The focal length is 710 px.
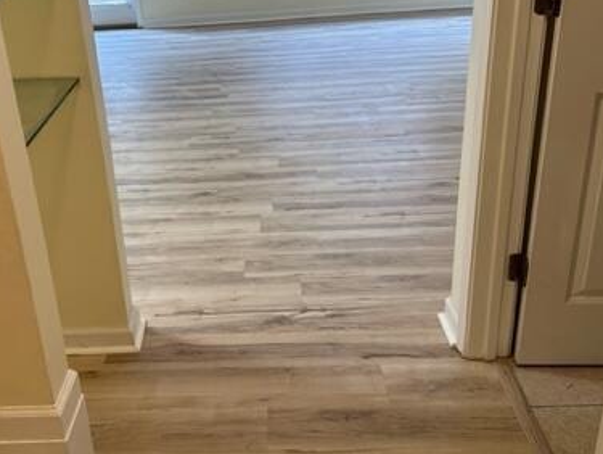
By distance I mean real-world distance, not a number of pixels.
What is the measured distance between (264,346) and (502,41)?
1.17 m

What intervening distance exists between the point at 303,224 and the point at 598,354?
1296 millimetres

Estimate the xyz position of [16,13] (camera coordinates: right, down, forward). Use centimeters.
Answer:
(-77, -58, 184)

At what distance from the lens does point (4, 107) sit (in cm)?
126

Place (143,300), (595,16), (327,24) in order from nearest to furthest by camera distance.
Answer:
(595,16)
(143,300)
(327,24)

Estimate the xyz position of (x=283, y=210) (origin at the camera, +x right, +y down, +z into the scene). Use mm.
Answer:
(-84, -78, 3265)

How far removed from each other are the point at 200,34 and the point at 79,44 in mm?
5067

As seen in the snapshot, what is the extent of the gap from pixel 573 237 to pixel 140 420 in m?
1.31

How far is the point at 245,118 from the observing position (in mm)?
4477

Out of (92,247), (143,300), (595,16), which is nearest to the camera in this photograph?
(595,16)

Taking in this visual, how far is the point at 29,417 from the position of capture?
1541mm

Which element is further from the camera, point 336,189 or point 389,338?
point 336,189

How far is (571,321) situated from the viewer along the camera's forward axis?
86.2 inches

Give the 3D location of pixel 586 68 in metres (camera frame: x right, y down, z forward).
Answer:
(0.70, -0.39, 1.84)

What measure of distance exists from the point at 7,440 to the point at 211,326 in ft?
3.17

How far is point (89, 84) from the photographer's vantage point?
192cm

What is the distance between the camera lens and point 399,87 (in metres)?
4.89

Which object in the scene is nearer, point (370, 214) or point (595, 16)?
point (595, 16)

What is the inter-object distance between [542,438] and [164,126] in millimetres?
3054

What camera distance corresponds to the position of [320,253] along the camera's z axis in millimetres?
2885

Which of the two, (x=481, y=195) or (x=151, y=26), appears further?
(x=151, y=26)

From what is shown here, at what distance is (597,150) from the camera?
195 centimetres

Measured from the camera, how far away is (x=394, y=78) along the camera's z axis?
16.8ft
